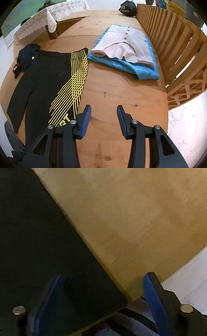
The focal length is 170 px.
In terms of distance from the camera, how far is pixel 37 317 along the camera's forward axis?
0.269 feet

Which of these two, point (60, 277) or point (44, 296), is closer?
point (44, 296)

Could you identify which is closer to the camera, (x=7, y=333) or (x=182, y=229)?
(x=7, y=333)

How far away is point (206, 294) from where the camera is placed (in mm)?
678

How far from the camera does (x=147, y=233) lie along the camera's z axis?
5.22 inches

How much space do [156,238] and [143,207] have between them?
0.026 metres

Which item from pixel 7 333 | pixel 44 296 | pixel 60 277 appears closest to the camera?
pixel 7 333

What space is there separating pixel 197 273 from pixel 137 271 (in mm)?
659

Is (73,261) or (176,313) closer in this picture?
(176,313)

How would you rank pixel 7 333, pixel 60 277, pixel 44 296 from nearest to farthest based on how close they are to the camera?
pixel 7 333 < pixel 44 296 < pixel 60 277

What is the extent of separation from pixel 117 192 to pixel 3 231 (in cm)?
10.6

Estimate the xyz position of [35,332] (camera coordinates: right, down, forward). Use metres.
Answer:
(-0.032, 0.040, 0.073)

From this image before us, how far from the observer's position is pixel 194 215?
127 mm

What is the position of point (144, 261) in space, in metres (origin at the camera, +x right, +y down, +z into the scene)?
(0.032, 0.008, 0.136)

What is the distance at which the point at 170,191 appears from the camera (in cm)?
12.7

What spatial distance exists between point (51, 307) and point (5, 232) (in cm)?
8.2

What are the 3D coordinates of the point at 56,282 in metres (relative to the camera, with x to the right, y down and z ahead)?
(-0.032, 0.021, 0.114)

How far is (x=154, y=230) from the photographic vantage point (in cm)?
13.2

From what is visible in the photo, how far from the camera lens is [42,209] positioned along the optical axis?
0.444ft

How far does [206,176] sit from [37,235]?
15.6 centimetres

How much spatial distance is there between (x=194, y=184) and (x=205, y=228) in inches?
1.53

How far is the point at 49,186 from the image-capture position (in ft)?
0.440

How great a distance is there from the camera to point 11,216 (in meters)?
0.135
